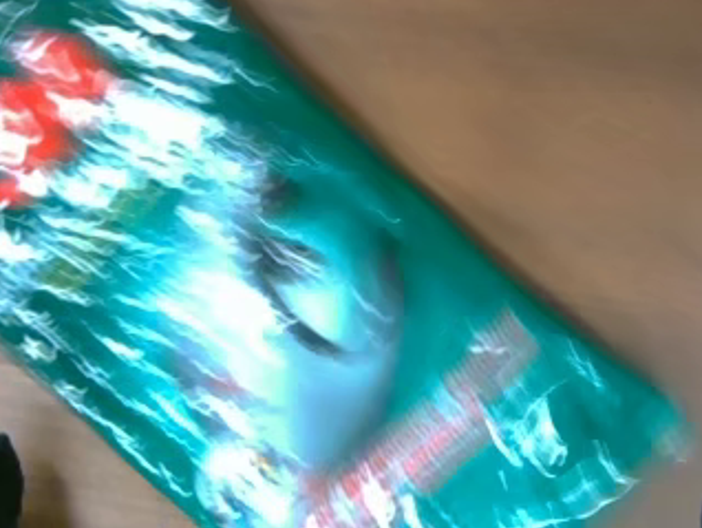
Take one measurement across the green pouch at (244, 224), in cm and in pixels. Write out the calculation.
True size ≈ 12.8 cm
Edges: (79, 411), (338, 119)
Apparent size = √((338 − 79)² + (411 − 119)²) = 390 px
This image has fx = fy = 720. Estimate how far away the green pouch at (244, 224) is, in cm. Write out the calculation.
Distance = focal length × true size ÷ apparent size = 720 × 12.8 ÷ 390 = 23.6 cm
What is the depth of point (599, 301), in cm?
23.6
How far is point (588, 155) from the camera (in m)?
0.23
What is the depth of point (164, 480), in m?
0.23
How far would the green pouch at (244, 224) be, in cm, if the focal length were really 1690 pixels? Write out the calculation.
Distance = focal length × true size ÷ apparent size = 1690 × 12.8 ÷ 390 = 55.5 cm
